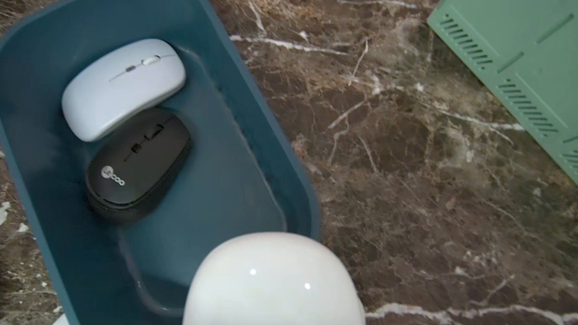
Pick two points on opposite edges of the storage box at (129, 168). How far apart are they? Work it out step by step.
Actual size: about 16.3 cm
Edges: (30, 223), (261, 95)
Apparent size = sqrt((261 - 30)^2 + (223 - 95)^2) = 264 px
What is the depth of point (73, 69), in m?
0.224
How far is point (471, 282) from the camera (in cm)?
22.6
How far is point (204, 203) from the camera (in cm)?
23.1
